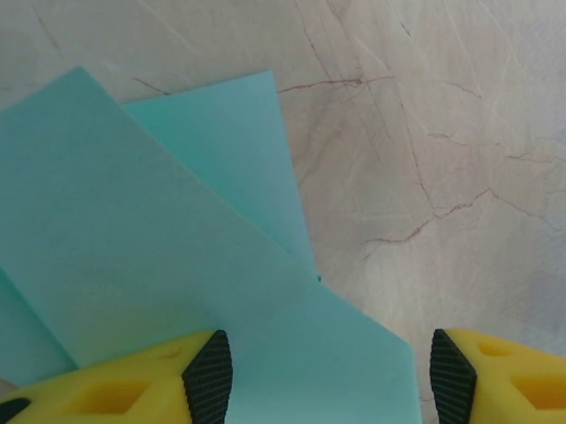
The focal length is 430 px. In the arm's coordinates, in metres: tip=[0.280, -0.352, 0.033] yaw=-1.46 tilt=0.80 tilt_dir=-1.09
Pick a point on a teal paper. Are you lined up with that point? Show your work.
Teal paper: at (223, 129)
Going straight down, the gripper lands at: (291, 329)
Gap right in the image ≈ -0.013 m
Gap up in the image ≈ 0.048 m
Image right, in the arm's axes = (cos(yaw), sin(yaw)) = (cos(-1.46), sin(-1.46)) = (0.111, -0.994)
Image up, in the arm's axes = (-sin(yaw), cos(yaw)) = (0.994, 0.111)
Move = gap right * image right + gap up * image up = -0.013 * (0.111, -0.994) + 0.048 * (0.994, 0.111) = (0.046, 0.018) m
New position = tip + move = (0.280, -0.352) + (0.046, 0.018) = (0.326, -0.334) m
Length of the move = sqrt(0.046^2 + 0.018^2) = 0.049 m
Lined up (within 0.02 m)? 0.049 >= 0.02, so no
